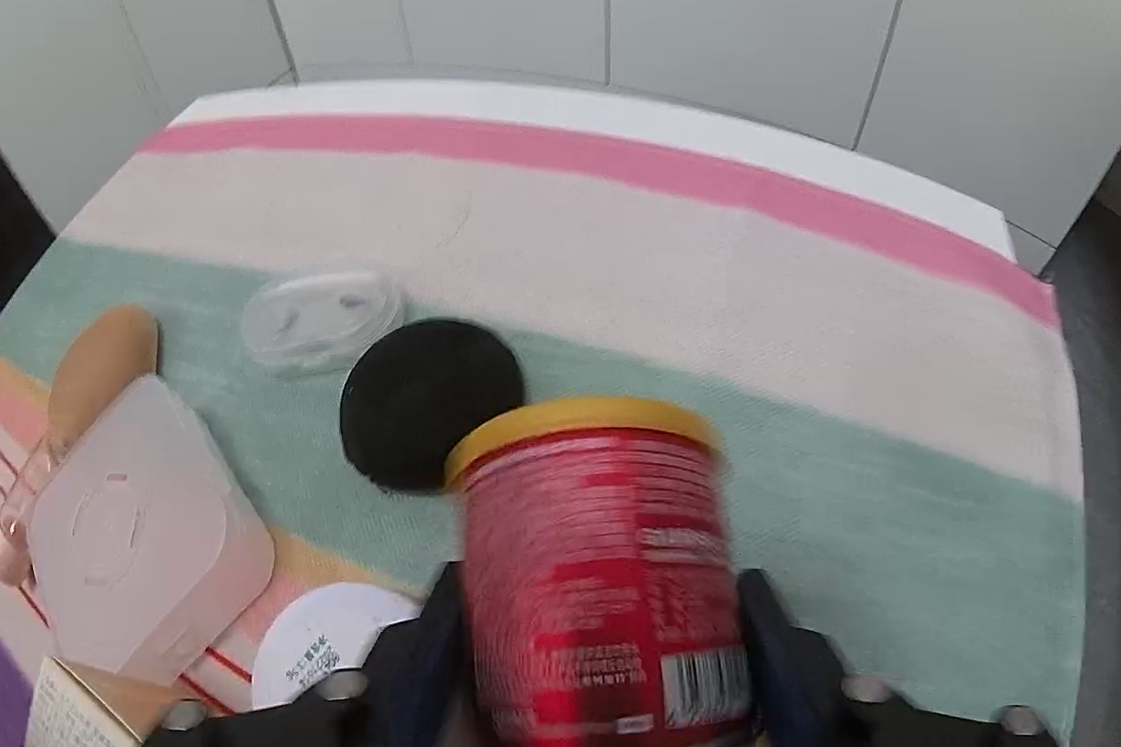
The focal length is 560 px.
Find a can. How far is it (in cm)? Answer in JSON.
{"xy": [596, 560], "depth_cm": 8.6}
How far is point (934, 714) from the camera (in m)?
0.069
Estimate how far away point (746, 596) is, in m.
0.100
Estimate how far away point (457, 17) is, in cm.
87.6
